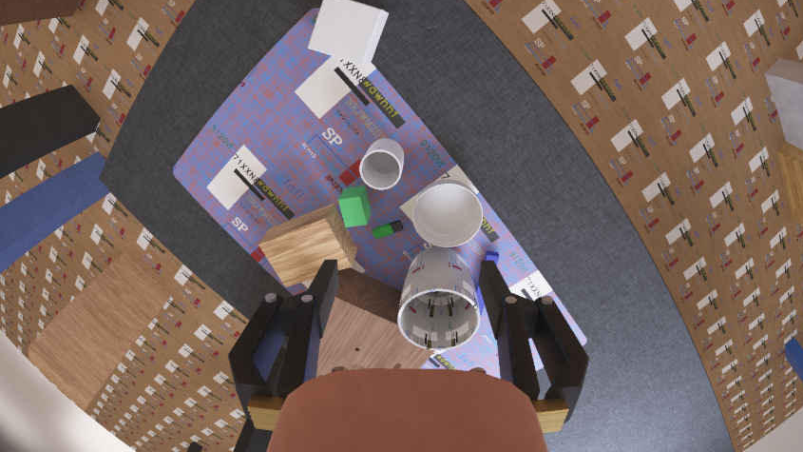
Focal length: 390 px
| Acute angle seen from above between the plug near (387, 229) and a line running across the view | 23° |
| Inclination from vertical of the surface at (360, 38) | 90° |
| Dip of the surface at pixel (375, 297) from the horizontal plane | 90° |
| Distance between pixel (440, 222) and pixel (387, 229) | 6.3 cm |
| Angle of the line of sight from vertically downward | 28° |
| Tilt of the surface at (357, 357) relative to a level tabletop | 0° |
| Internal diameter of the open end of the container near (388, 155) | 3.8 cm |
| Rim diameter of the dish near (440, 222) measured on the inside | 7.5 cm |
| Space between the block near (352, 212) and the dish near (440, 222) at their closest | 5.0 cm |
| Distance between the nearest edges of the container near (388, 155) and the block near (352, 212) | 2.3 cm |
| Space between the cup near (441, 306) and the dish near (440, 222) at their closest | 1.2 cm |
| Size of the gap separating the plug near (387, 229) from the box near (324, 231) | 2.9 cm |
